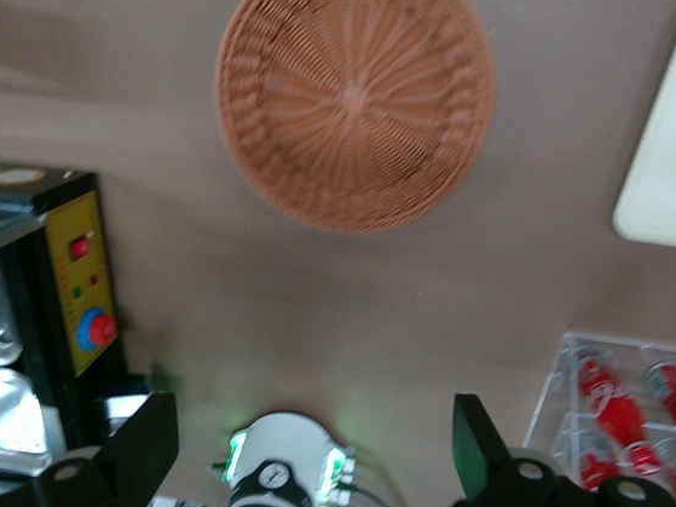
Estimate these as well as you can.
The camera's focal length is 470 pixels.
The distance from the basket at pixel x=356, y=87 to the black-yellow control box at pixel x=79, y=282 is 425 millimetres.
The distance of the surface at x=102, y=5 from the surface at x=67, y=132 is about 166 millimetres.
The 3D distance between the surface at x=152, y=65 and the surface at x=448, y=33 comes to 345 millimetres.
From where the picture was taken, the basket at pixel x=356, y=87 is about 530 millimetres away.
